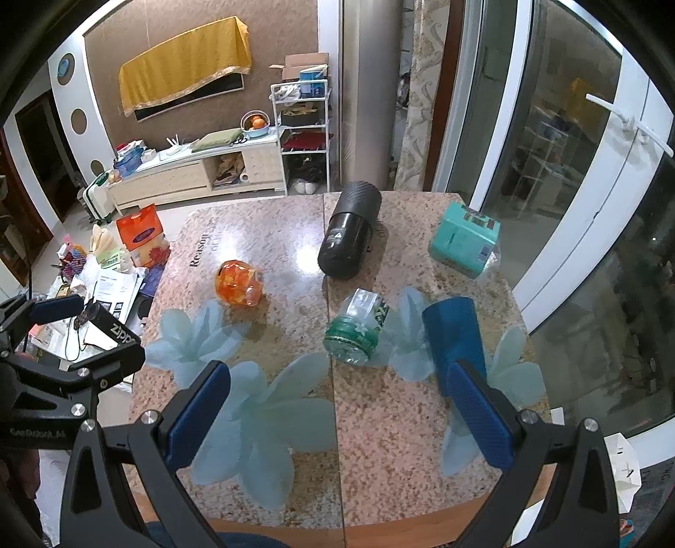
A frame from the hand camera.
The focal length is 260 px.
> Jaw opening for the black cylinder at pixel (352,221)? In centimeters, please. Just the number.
6.6
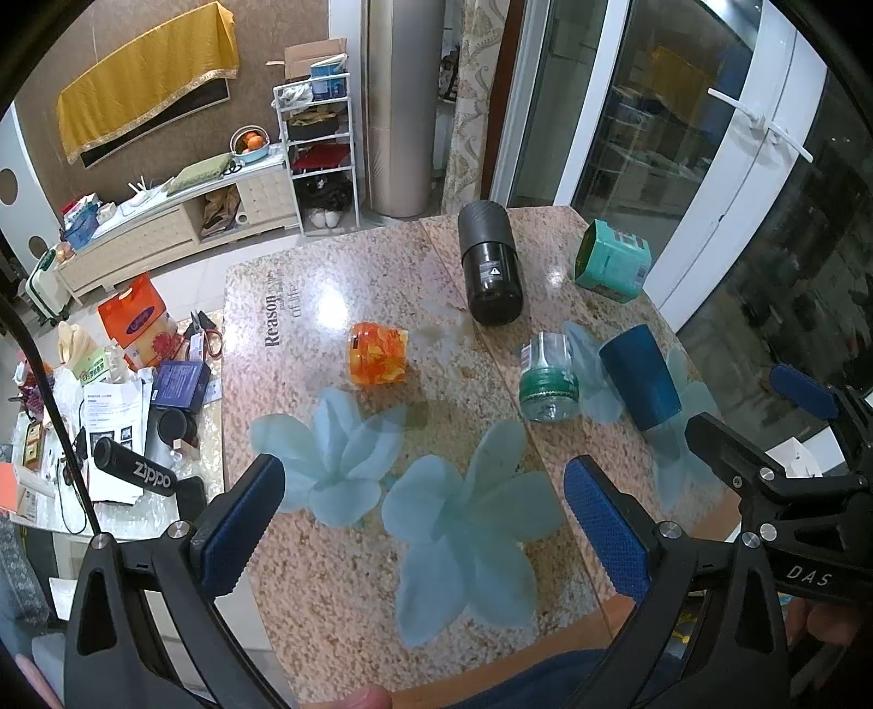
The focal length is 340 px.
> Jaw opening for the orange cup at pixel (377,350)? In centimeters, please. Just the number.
5.5
